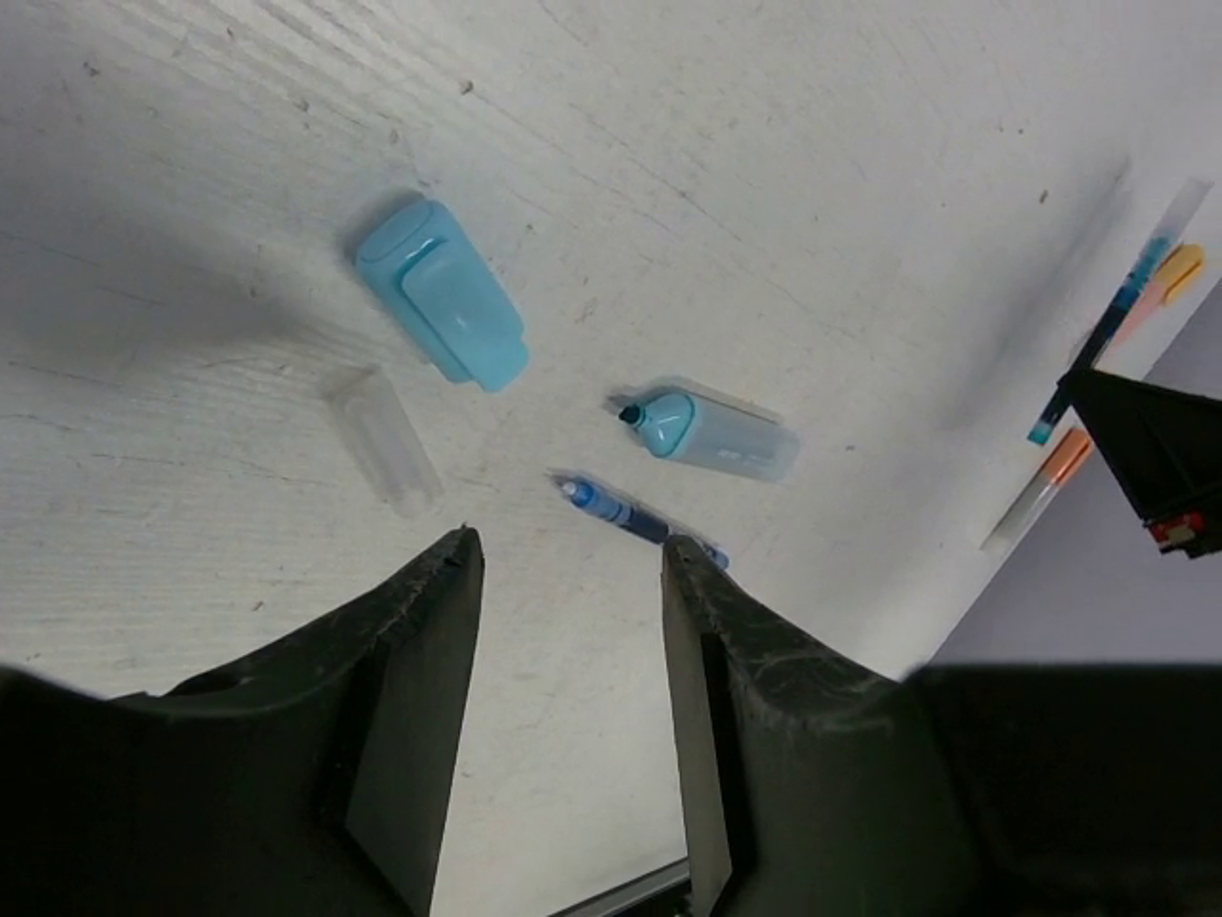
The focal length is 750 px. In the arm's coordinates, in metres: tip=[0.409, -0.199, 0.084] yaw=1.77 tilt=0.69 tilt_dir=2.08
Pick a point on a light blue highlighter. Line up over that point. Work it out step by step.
Light blue highlighter: at (422, 266)
Going straight down, the gripper lands at: (412, 398)
Offset right in the picture ~ 0.000 m
Offset up in the picture ~ 0.042 m
Picture right, in the arm's axes = (cos(yaw), sin(yaw)) = (cos(1.77), sin(1.77)) = (-0.198, 0.980)
Picture up, in the arm's axes = (-sin(yaw), cos(yaw)) = (-0.980, -0.198)
Move = offset right * picture right + offset up * picture up = 0.000 * (-0.198, 0.980) + 0.042 * (-0.980, -0.198) = (-0.041, -0.008) m
New position = tip + move = (0.409, -0.199) + (-0.041, -0.008) = (0.368, -0.207) m
Length of the move = sqrt((-0.041)**2 + (-0.008)**2) = 0.042 m
Lined up before the move (within 0.02 m)? 0.042 >= 0.02, so no
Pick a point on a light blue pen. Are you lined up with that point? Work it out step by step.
Light blue pen: at (592, 497)
Going straight down, the gripper lands at: (412, 398)
Offset right in the picture ~ 0.050 m
Offset up in the picture ~ -0.056 m
Picture right, in the arm's axes = (cos(yaw), sin(yaw)) = (cos(1.77), sin(1.77)) = (-0.198, 0.980)
Picture up, in the arm's axes = (-sin(yaw), cos(yaw)) = (-0.980, -0.198)
Move = offset right * picture right + offset up * picture up = 0.050 * (-0.198, 0.980) + (-0.056) * (-0.980, -0.198) = (0.045, 0.060) m
New position = tip + move = (0.409, -0.199) + (0.045, 0.060) = (0.454, -0.139) m
Length of the move = sqrt(0.045**2 + 0.060**2) = 0.075 m
Lined up (within 0.02 m)? 0.075 >= 0.02, so no
